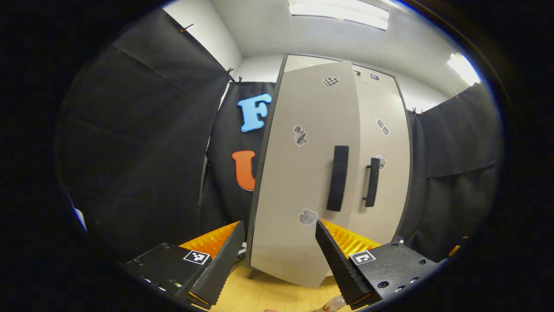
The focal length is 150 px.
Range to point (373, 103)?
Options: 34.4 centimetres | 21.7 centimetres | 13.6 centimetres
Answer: 34.4 centimetres
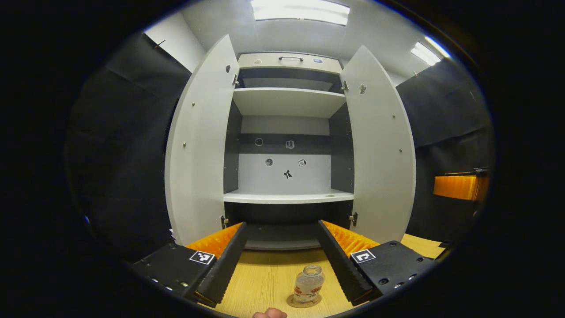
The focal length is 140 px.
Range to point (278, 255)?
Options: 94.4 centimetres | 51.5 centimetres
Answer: 51.5 centimetres
